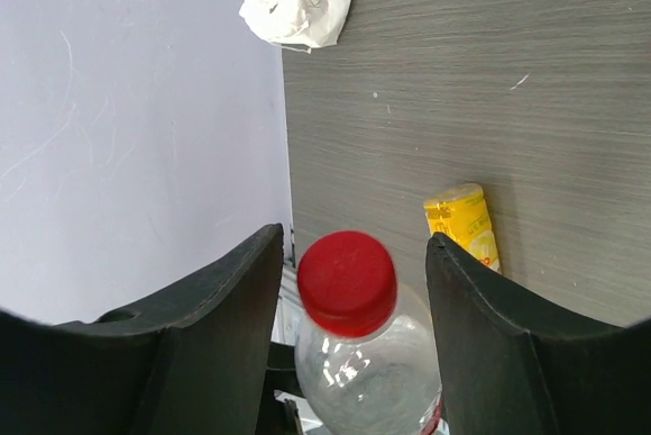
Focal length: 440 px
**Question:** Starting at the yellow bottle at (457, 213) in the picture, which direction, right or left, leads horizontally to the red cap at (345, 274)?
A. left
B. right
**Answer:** A

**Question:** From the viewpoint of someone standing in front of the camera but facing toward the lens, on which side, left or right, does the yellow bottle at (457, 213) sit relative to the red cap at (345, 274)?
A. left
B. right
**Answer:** A

